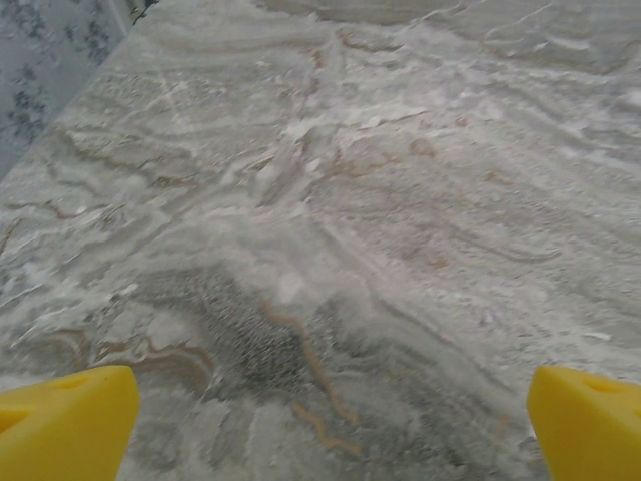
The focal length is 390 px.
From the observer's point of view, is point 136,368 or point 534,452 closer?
point 534,452

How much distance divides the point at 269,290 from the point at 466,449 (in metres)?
0.096

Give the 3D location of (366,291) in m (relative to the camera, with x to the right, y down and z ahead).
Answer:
(0.018, 0.022, 0.170)

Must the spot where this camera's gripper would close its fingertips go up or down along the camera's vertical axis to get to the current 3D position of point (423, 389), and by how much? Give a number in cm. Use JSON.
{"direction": "down", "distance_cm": 2.0}

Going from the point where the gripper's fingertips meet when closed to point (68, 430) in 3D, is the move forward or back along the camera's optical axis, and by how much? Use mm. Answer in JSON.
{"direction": "back", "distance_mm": 22}

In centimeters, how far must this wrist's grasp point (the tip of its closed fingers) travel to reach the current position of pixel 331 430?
5.6

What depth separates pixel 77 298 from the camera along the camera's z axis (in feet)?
0.579

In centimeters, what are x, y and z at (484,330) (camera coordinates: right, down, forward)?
(6.3, 3.6, 15.6)

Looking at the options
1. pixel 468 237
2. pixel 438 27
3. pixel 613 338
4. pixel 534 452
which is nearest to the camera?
pixel 534 452

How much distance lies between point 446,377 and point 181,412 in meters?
0.100

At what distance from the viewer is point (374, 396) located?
14.4 cm

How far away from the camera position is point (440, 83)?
0.254 m

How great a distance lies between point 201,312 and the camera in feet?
0.554

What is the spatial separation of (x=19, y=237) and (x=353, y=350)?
0.179 m

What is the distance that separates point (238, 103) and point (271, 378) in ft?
0.590

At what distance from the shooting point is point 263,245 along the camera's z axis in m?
0.187

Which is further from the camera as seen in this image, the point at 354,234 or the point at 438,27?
the point at 438,27

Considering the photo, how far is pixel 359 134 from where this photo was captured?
230mm

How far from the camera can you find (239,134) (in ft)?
0.775

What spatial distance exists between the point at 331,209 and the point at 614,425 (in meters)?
0.147

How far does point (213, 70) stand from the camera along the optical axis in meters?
0.280

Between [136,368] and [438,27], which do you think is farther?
[438,27]

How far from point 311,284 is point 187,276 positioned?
0.058 m

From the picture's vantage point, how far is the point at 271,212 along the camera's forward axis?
19.9 centimetres

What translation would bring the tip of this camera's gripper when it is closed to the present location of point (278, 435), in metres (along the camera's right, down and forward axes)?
(-0.018, 0.034, 0.046)

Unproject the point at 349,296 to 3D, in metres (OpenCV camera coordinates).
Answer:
(0.010, 0.024, 0.169)

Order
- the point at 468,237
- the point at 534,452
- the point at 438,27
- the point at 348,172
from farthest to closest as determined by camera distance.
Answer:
the point at 438,27 > the point at 348,172 > the point at 468,237 > the point at 534,452
